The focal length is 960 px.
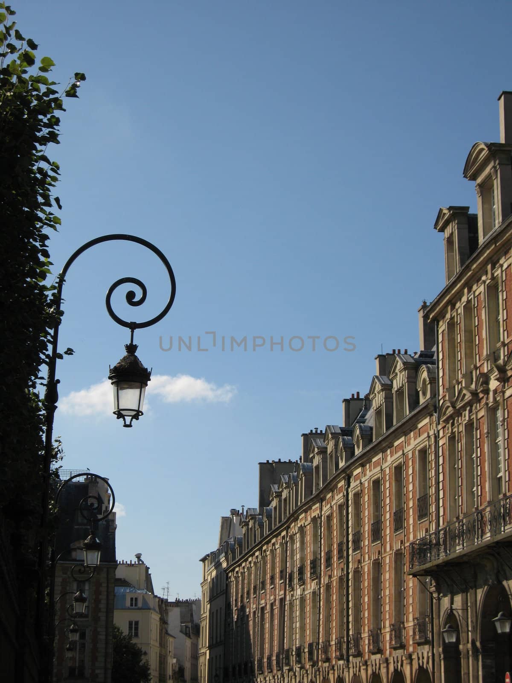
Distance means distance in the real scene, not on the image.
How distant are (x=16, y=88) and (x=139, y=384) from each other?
11.0 feet

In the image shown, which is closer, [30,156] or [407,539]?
[30,156]

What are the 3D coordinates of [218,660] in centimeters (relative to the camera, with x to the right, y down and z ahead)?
(-290, 2477, 7444)

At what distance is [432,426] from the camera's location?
90.5ft

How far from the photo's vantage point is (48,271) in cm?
1143

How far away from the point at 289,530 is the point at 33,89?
4074 cm

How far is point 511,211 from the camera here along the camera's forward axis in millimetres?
23516

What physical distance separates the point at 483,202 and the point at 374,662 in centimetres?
1595

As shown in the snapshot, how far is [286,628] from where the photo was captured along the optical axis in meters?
47.7

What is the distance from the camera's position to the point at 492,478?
2264 cm

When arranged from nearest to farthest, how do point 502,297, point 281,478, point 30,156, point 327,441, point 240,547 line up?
point 30,156 → point 502,297 → point 327,441 → point 281,478 → point 240,547

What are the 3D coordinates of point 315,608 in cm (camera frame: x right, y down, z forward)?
(258, 1155, 4150)

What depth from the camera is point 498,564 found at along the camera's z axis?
2159 cm

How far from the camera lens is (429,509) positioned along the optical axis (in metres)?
27.3

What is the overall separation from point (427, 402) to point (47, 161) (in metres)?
18.7

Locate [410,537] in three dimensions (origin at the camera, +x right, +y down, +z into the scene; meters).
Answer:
(4.69, 5.93, 29.02)

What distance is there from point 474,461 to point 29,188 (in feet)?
54.6

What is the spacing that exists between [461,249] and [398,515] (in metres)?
8.99

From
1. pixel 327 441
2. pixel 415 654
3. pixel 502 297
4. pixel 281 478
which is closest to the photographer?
pixel 502 297

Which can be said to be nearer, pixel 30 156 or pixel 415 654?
pixel 30 156

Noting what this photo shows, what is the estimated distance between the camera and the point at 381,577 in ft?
105

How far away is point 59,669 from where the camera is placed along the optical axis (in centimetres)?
5375

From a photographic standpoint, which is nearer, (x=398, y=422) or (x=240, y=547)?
(x=398, y=422)
